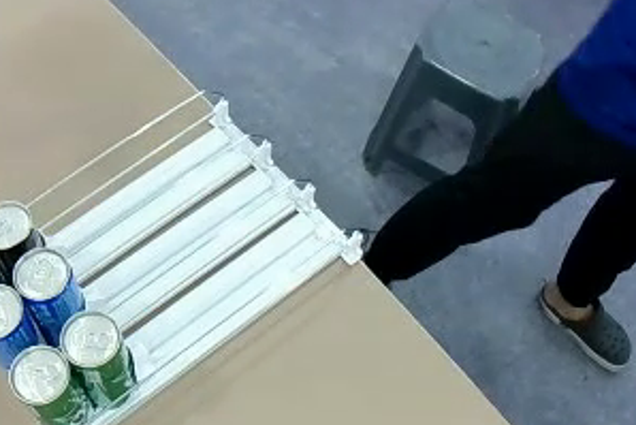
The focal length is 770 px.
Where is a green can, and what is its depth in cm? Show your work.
Pixel: (90, 338)
Opposite edges: (76, 371), (124, 347)
Size in pixels = √((124 − 76)² + (371 − 347)²) = 54 px
Physical size ≈ 4.5 cm
Depth = focal length × physical size ÷ size in pixels = 770 × 4.5 ÷ 54 = 64.2 cm
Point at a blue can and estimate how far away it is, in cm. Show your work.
Pixel: (43, 278)
Opposite edges: (27, 309), (73, 282)
Size in pixels = √((73 − 27)² + (309 − 282)²) = 53 px
Physical size ≈ 4.7 cm
Depth = focal length × physical size ÷ size in pixels = 770 × 4.7 ÷ 53 = 68.3 cm
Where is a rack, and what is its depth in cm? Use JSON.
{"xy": [199, 235], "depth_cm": 83.1}
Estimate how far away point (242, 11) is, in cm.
212.5
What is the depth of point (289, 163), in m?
1.928
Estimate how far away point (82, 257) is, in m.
0.819
